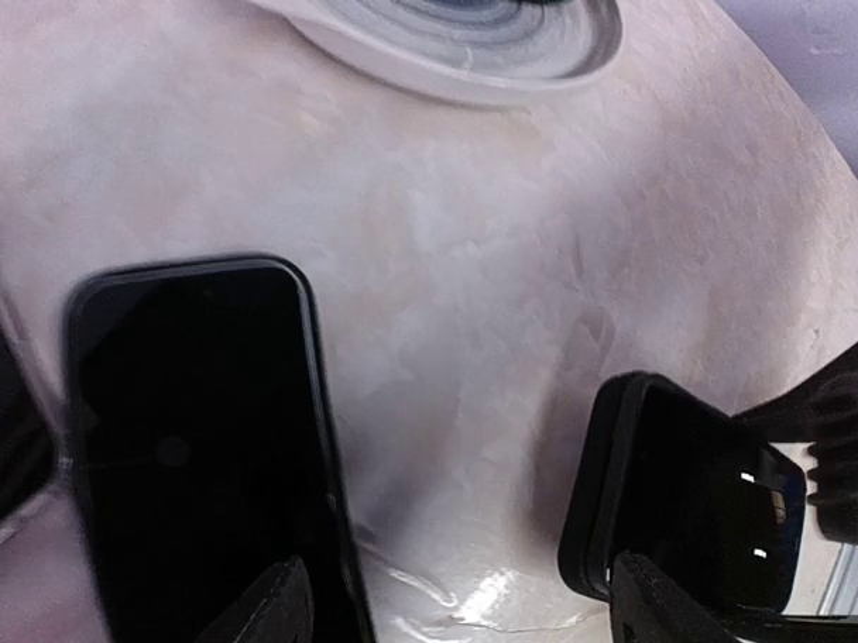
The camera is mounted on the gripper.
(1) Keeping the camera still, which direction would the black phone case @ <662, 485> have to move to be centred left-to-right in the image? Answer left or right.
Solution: left
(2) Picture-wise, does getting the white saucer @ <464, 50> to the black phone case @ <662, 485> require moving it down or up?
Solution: down
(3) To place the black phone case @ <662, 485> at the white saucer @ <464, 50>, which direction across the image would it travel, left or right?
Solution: left
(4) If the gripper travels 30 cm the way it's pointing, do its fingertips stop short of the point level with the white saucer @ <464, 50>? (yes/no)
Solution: no
